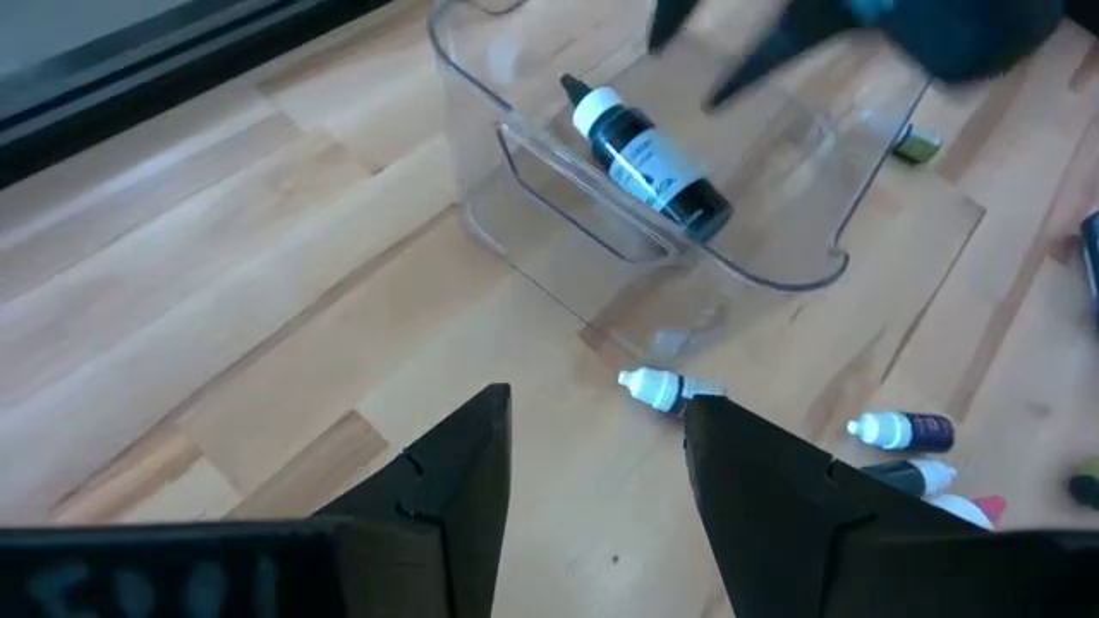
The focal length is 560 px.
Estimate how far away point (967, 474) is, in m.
0.28
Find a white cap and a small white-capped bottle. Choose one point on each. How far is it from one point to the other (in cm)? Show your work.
White cap: at (601, 100), depth ≈ 29.6 cm
Small white-capped bottle: at (661, 388), depth ≈ 24.9 cm
Gap in the image plane ≈ 14.9 cm
Depth gap = 29.6 − 24.9 = 4.7 cm
Distance = √(gap in the image plane² + depth gap²) = √(14.9² + 4.7²) = 15.6 cm
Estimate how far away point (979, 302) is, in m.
0.32
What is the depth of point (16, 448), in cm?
20.9
